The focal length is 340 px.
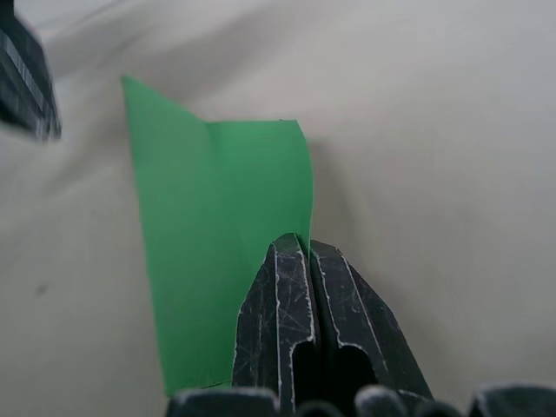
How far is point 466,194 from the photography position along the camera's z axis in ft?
0.36

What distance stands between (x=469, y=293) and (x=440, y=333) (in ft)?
0.05

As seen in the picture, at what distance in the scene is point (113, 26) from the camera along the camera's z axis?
0.26 m

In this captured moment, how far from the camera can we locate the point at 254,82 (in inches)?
6.70

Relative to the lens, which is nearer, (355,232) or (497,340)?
(497,340)

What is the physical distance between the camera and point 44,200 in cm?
16.8

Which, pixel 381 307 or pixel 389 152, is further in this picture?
pixel 389 152

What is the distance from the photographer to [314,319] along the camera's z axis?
0.06 metres

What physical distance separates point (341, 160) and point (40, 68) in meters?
0.12

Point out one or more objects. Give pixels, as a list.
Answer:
- paper (218,235)

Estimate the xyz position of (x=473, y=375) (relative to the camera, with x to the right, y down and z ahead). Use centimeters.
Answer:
(4.8, 4.2, 8.2)

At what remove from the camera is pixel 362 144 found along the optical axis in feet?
0.43

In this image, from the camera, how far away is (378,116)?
136 millimetres

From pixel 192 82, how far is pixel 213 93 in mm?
19

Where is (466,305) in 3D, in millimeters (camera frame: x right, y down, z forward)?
(51, 27, 91)

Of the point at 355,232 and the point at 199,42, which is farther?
the point at 199,42

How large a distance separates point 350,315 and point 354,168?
2.86 inches

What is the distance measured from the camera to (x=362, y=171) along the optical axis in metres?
0.12
